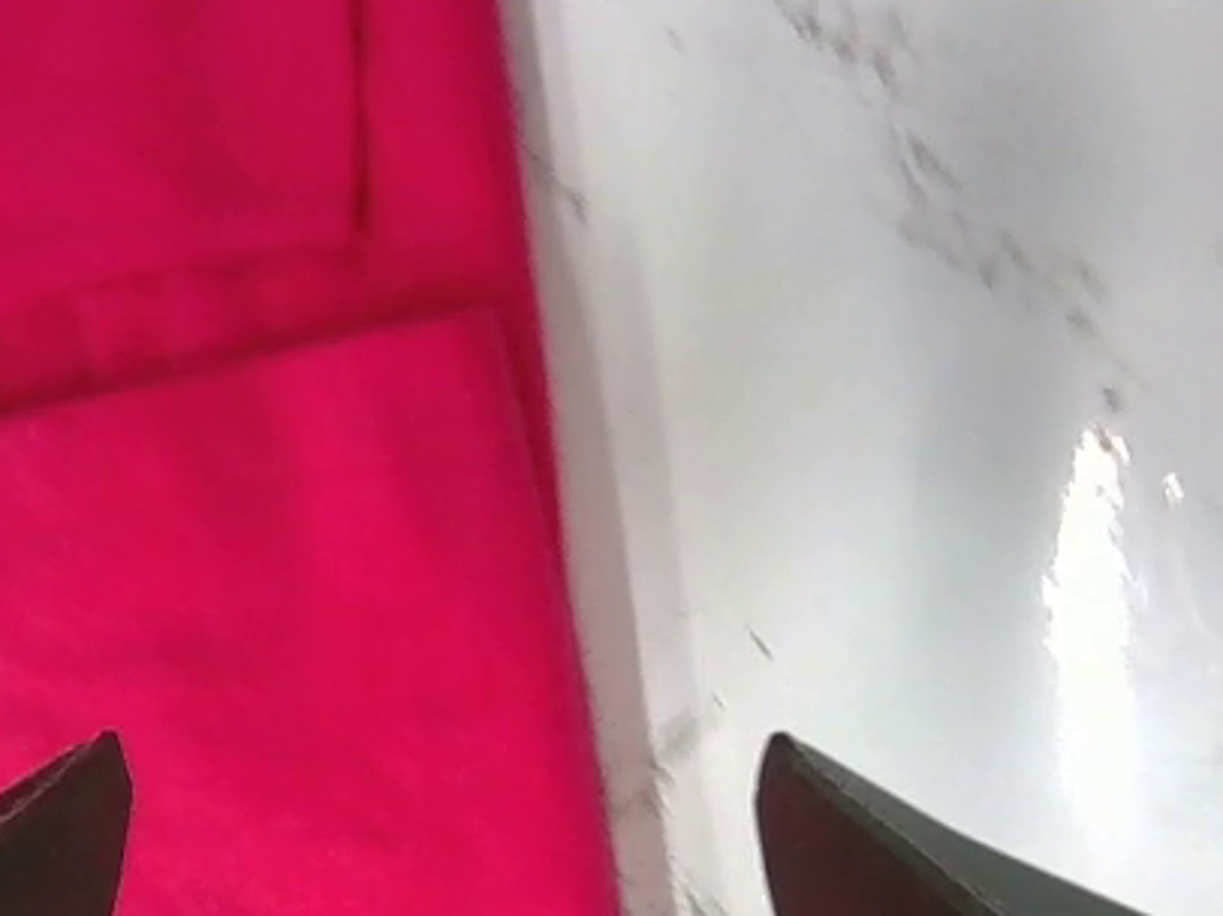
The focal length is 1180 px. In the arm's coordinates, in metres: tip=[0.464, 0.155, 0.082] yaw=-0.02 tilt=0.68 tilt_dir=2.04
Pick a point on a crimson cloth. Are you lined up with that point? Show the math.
Crimson cloth: pixel (43, 257)
Spot straight below the gripper: (553, 651)
Offset right in the image ≈ -0.094 m
Offset up in the image ≈ 0.064 m
Image right, in the arm's axes = (cos(yaw), sin(yaw)) = (cos(-0.02), sin(-0.02)) = (1.000, -0.020)
Image up, in the arm's axes = (-sin(yaw), cos(yaw)) = (0.020, 1.000)
Move = offset right · image right + offset up · image up = -0.094 · (1.000, -0.020) + 0.064 · (0.020, 1.000) = (-0.093, 0.066) m
New position = tip + move = (0.464, 0.155) + (-0.093, 0.066) = (0.371, 0.221) m
Distance to move = √((-0.093)² + 0.066²) = 0.114 m
Lined up (within 0.02 m)? 0.114 ≥ 0.02, so no
